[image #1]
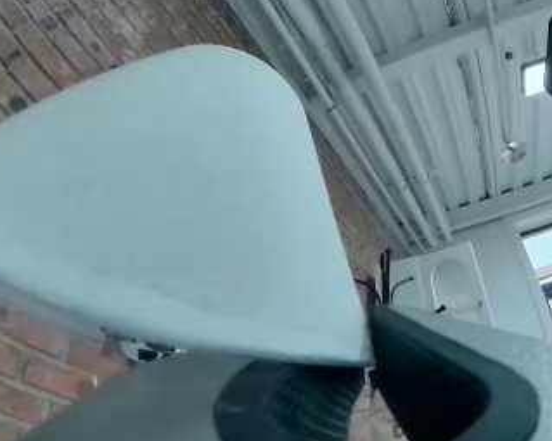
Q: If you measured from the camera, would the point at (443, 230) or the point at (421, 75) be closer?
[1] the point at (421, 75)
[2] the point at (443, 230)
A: 1
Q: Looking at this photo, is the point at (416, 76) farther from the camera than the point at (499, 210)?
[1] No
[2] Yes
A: 1
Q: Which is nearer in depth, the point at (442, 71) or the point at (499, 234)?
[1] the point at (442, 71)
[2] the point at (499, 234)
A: 1
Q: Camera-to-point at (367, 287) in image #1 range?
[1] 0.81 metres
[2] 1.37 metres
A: 2
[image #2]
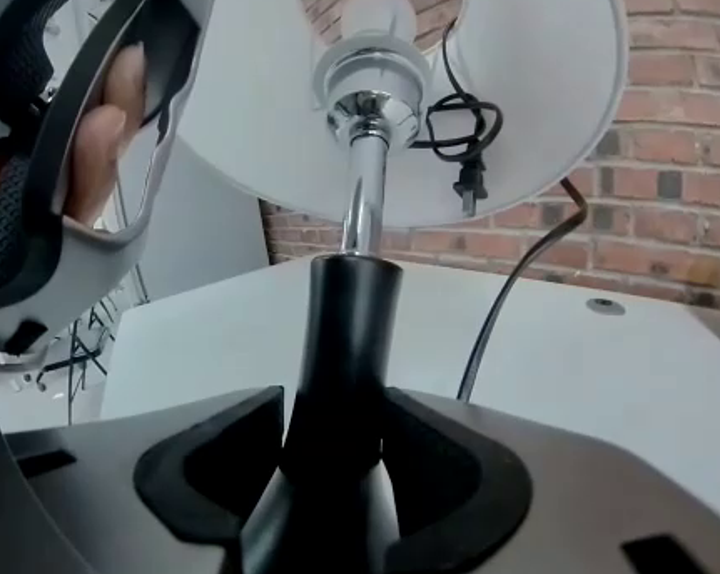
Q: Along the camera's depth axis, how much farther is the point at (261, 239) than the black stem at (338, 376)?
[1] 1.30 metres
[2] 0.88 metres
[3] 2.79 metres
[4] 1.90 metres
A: 2
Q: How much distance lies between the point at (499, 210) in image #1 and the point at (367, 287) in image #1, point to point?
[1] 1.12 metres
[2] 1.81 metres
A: 2
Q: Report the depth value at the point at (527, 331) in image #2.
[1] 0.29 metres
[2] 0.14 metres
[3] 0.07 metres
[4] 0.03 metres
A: 1
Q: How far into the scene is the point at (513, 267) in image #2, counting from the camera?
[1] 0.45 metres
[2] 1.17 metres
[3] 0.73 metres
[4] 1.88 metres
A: 1
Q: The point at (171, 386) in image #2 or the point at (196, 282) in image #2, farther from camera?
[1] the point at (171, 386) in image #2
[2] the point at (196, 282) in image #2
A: 2
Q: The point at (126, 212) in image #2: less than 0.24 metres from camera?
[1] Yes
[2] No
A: 2
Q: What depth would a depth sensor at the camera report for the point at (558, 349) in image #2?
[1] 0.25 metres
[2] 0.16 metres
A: 1
